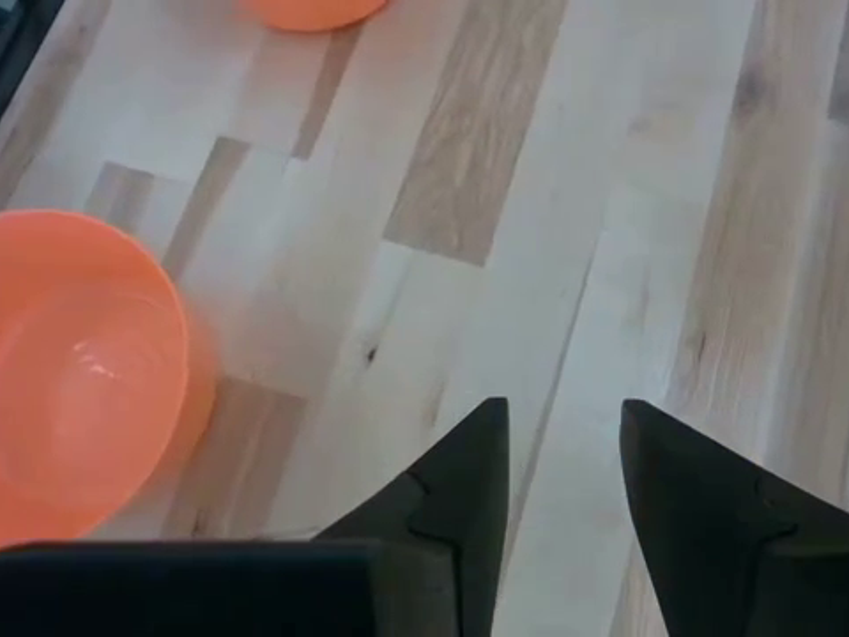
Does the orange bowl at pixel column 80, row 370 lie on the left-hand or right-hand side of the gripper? left
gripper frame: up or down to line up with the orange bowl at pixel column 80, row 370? down
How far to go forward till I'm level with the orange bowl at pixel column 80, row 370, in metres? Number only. 0.113
